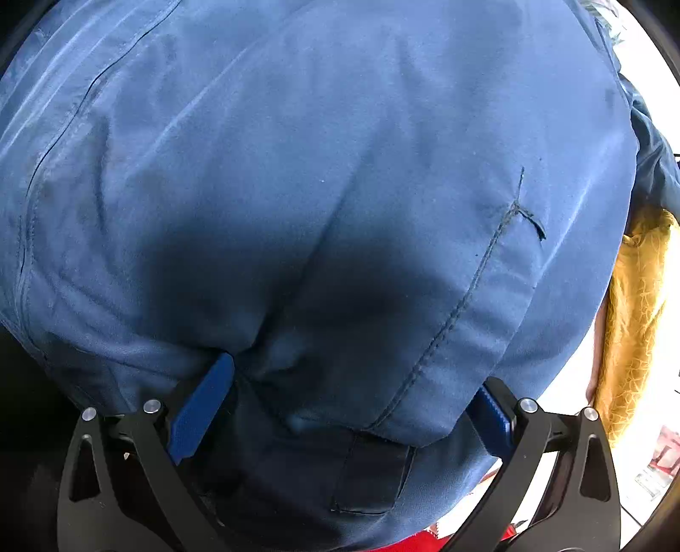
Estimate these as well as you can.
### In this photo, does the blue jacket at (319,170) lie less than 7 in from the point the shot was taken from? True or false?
true

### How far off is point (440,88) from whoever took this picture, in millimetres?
~63 mm

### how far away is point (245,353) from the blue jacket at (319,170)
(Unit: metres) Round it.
~0.08 m

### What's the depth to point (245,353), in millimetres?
~101 mm

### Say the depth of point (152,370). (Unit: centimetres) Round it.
~9 cm

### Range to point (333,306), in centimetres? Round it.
~9 cm

